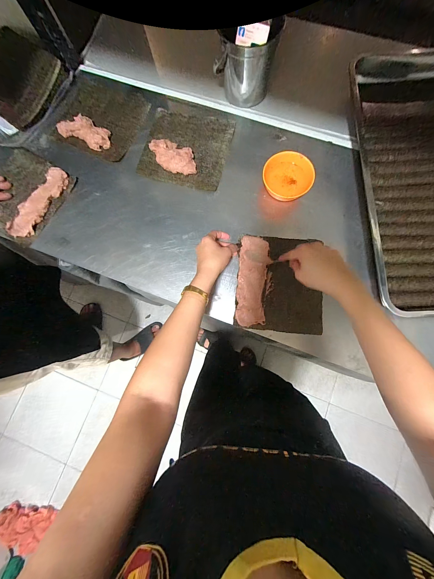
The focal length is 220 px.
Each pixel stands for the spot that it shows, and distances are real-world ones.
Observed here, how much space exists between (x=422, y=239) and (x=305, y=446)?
1.583 feet

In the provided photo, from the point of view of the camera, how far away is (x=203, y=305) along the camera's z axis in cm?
37.2

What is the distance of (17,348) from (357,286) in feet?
3.033

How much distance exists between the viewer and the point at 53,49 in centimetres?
52.7

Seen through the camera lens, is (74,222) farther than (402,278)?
Yes

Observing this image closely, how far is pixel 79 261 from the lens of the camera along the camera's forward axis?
0.495 metres

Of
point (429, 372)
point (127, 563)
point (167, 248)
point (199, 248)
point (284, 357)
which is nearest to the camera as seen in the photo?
point (127, 563)

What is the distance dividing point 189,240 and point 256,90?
0.401 meters

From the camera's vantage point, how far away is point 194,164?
523mm

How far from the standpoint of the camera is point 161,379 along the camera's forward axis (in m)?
0.286

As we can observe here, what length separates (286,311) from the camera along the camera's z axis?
47.4 centimetres

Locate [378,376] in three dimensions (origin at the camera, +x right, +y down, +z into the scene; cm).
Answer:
(21.6, 11.6, 29.9)

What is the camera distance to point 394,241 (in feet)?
1.531

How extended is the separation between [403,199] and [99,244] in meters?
0.675

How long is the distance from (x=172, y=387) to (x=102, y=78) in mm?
774

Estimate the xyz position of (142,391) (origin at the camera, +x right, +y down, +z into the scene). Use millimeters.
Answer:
(-92, 125, 274)

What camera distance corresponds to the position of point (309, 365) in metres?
1.228

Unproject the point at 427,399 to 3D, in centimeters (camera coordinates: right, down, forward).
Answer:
(24.1, 12.7, 25.6)

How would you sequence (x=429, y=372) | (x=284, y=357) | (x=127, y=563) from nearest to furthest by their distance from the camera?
1. (x=127, y=563)
2. (x=429, y=372)
3. (x=284, y=357)

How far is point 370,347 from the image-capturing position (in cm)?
30.3

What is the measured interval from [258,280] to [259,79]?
0.469 meters

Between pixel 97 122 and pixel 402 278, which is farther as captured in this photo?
pixel 97 122

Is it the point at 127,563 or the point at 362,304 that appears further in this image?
the point at 362,304
